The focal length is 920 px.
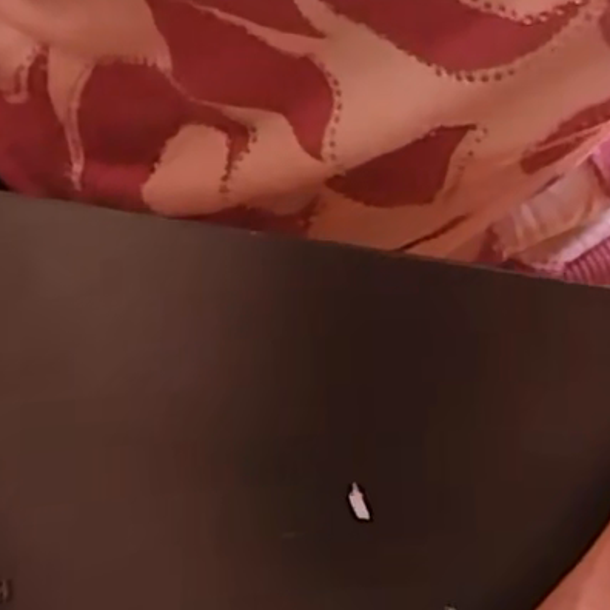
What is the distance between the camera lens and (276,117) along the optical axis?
0.927 ft

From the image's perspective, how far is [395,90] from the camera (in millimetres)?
244

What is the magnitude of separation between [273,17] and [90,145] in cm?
13.2

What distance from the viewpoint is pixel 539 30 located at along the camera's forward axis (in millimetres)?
195

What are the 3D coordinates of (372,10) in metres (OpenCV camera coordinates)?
(0.016, -0.069, 0.213)

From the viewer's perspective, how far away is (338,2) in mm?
214

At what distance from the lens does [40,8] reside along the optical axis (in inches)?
11.45

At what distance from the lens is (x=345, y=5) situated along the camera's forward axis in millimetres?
215

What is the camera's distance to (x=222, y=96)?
0.282 meters

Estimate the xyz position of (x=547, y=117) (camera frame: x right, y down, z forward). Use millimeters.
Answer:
(66, -51, 244)

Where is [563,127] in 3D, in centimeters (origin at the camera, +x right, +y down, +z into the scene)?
(7.2, -4.9, 24.8)

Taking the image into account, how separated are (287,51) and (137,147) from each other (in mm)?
98

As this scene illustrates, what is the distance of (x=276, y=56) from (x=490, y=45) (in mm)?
69

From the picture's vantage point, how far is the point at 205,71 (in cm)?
27.3

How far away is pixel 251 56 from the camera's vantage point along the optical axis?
25.4 centimetres

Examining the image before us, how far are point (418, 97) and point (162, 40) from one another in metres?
0.077
